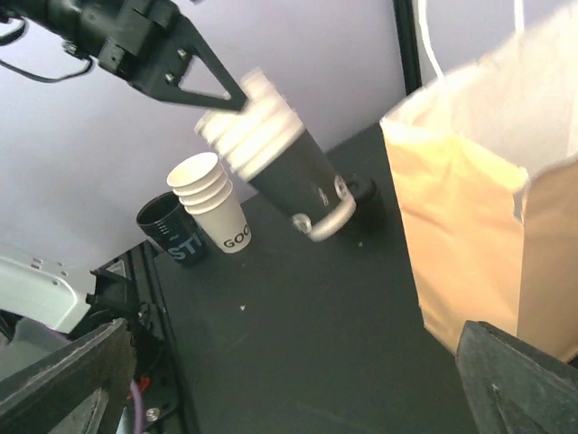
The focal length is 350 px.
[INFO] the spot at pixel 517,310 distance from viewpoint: 23.0 cm
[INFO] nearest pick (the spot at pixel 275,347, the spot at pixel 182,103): the spot at pixel 182,103
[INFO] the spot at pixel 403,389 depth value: 36.5 cm
